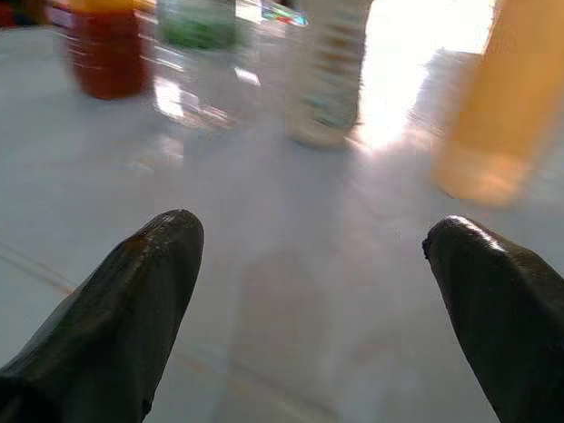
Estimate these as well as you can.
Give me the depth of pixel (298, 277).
Looks like 16.5 cm.
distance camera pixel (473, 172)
About 22.8 cm.
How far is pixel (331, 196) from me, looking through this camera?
Its depth is about 22.8 cm.
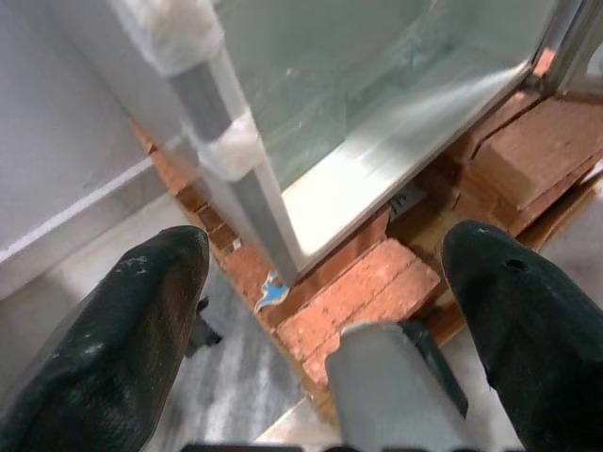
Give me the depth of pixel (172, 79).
Looks like 16.0 cm.
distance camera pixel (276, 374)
About 60.8 cm.
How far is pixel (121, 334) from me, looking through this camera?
Its depth is about 5.8 cm.
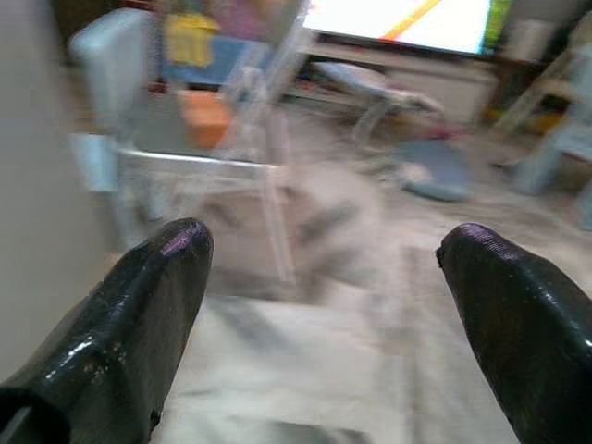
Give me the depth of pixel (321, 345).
Looks like 96.6 cm.
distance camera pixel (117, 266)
About 7.2 cm.
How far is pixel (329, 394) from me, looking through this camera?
Its depth is about 87.4 cm.
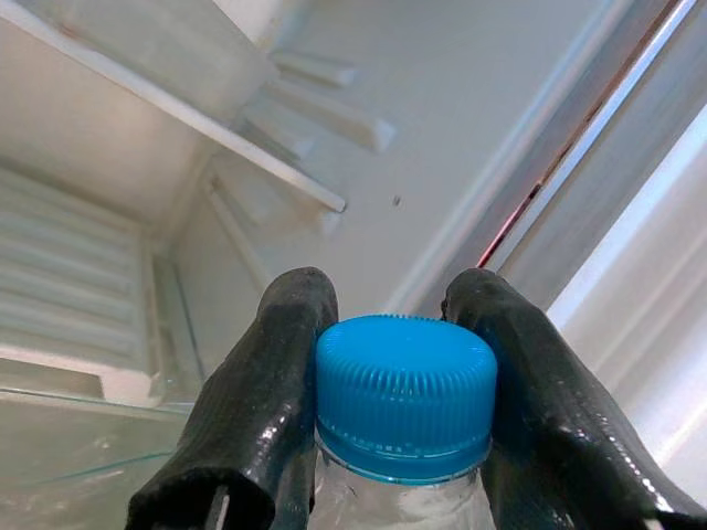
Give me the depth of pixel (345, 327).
Looks like 7.8 cm.
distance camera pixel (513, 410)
About 6.6 cm.
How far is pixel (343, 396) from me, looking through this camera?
Its depth is about 6.6 cm.
